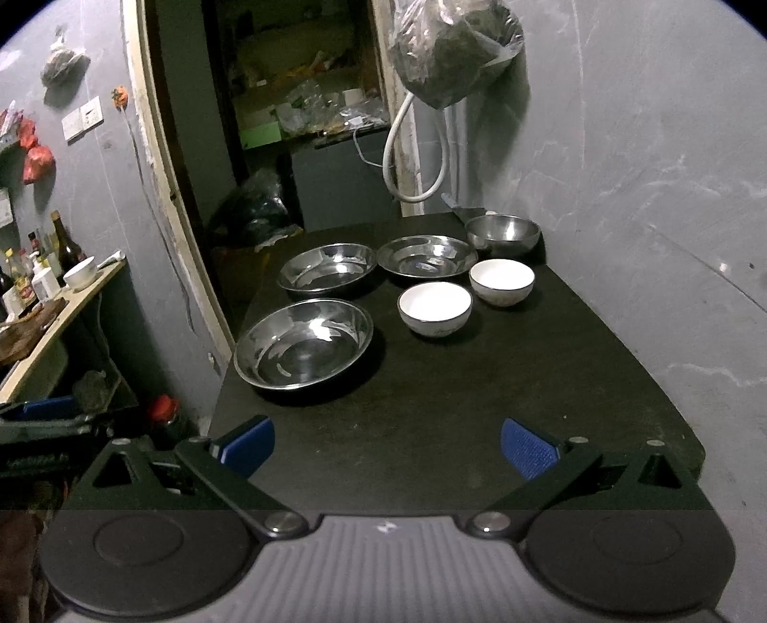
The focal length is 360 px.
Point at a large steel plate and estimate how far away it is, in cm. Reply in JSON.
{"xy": [305, 349], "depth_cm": 41.1}
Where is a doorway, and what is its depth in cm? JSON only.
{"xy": [297, 120], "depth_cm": 173.9}
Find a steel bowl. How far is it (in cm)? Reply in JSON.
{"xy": [504, 230], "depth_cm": 56.9}
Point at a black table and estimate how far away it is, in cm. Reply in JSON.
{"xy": [480, 398], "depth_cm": 33.2}
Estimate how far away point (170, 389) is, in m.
1.234
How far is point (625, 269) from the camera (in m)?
0.343
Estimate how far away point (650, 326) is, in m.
0.314
